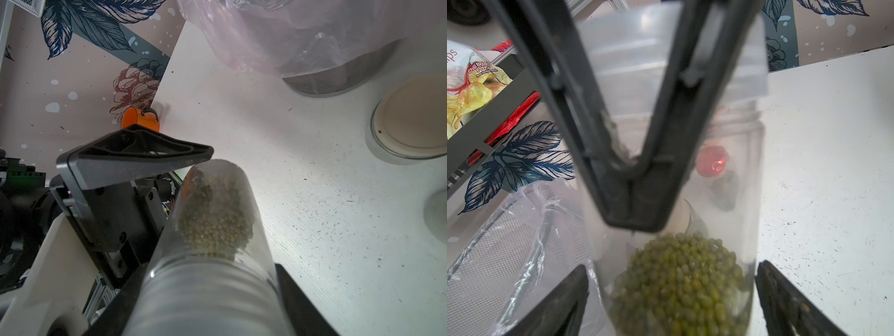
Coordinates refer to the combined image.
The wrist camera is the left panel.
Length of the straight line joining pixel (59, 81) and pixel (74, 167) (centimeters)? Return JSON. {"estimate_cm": 57.0}
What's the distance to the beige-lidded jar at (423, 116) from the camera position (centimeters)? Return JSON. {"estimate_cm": 21.1}
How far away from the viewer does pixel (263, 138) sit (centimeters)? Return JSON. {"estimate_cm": 41.9}
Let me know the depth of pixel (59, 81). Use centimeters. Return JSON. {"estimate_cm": 48.1}
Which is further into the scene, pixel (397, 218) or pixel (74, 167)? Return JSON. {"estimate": "pixel (397, 218)"}
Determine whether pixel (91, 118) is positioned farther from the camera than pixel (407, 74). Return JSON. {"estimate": true}
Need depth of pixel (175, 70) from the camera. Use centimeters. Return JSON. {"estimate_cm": 58.3}
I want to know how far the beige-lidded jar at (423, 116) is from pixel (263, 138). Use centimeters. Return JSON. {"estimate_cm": 24.0}
